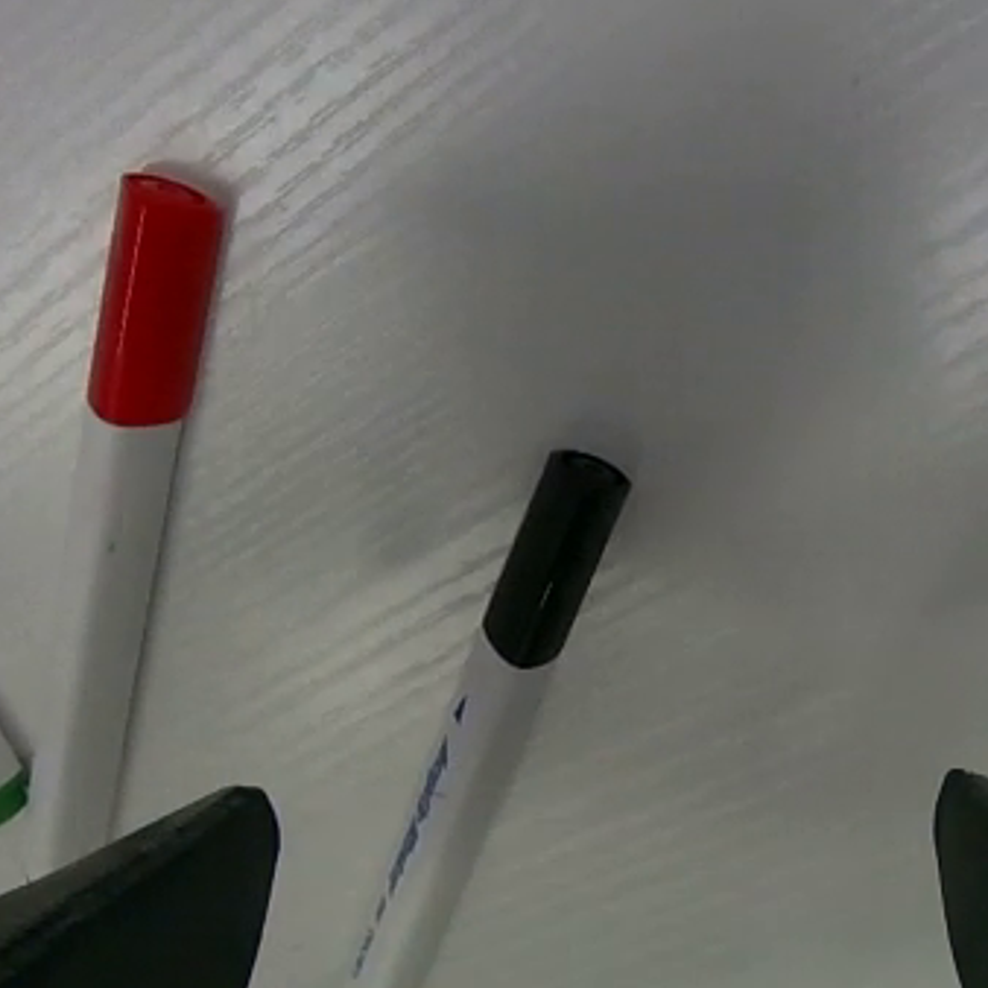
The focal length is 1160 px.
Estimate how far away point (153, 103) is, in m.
0.141
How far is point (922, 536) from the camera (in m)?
0.169
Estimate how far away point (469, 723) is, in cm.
18.1
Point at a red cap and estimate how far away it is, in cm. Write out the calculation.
Location: (165, 235)
Endpoints: (134, 425), (176, 183)
Apparent span = sqrt((176 - 134)^2 + (425 - 183)^2) = 246 px
Actual span ≈ 3.2 cm
Depth = focal length * actual span / apparent span = 1160 * 3.2 / 246 = 15.1 cm
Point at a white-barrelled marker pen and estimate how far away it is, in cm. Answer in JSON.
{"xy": [583, 492], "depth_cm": 15.7}
